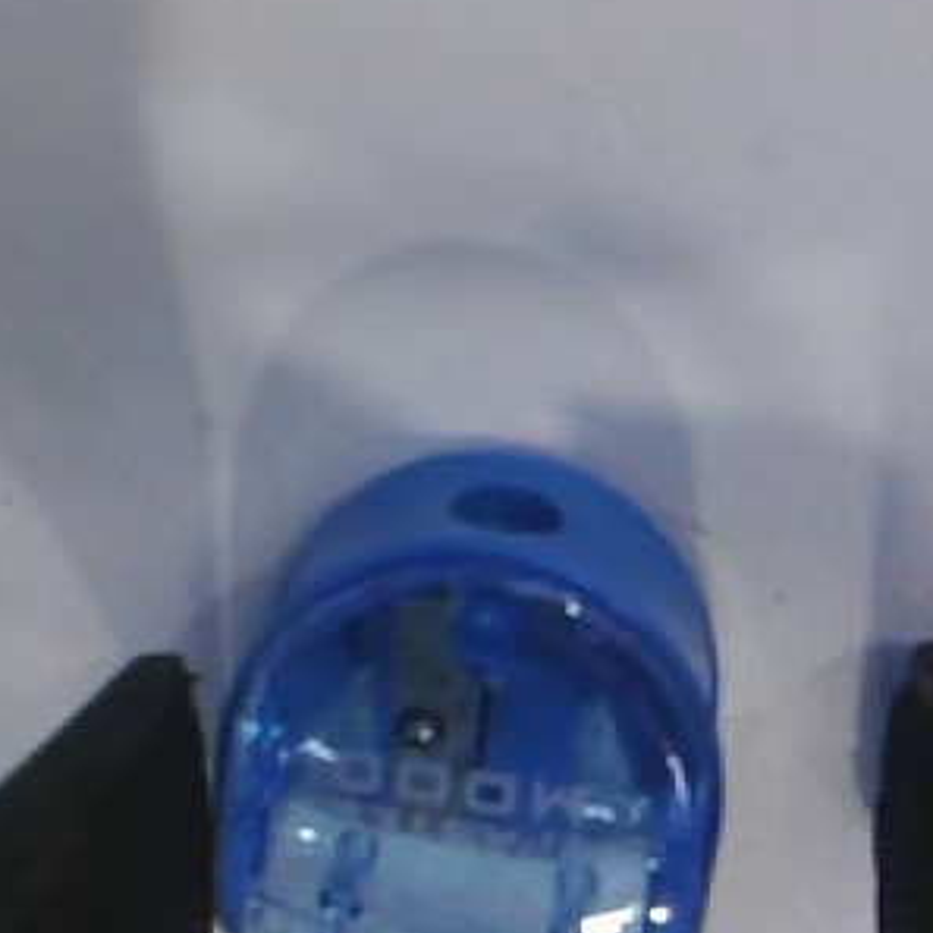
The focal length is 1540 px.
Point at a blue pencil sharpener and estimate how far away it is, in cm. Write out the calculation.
Location: (472, 742)
Edge pixels: (226, 707), (720, 748)
Span in pixels = sqrt((720 - 226)^2 + (748 - 707)^2) = 496 px
Actual span: about 3.5 cm
Distance = focal length * actual span / span in pixels = 1540 * 3.5 / 496 = 10.9 cm
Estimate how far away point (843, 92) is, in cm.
10.6
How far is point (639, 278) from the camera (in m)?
0.112
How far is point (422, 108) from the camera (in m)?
0.109
